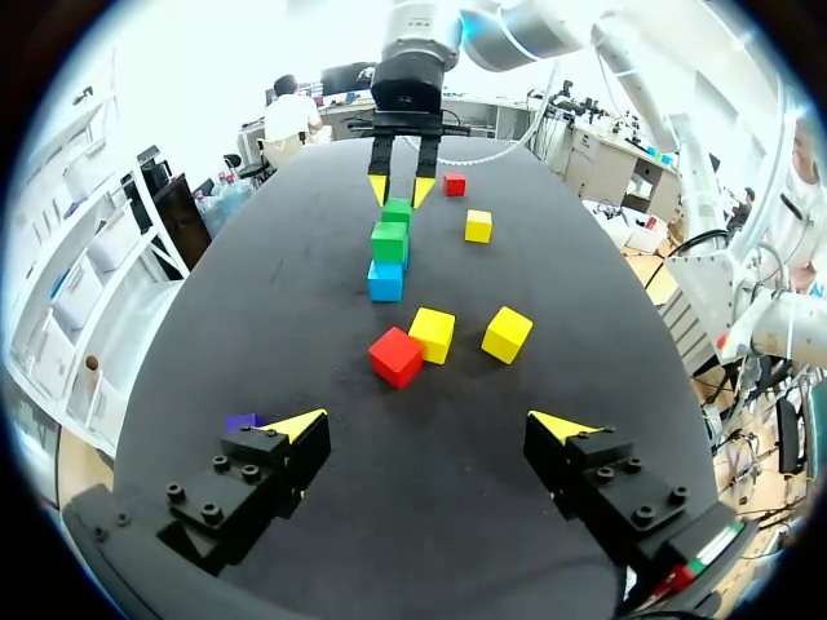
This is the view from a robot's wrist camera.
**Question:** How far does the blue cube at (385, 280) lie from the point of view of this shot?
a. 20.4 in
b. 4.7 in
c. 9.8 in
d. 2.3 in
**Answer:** c. 9.8 in

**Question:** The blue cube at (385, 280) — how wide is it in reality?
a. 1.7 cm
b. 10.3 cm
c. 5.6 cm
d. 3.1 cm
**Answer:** d. 3.1 cm

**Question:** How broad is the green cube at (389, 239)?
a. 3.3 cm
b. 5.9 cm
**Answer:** a. 3.3 cm

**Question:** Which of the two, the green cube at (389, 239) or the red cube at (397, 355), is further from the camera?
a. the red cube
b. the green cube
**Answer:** b. the green cube

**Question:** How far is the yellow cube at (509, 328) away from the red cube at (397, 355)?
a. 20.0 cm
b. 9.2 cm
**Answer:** b. 9.2 cm

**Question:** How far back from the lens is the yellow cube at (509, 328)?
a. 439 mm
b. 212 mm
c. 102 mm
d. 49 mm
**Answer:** b. 212 mm

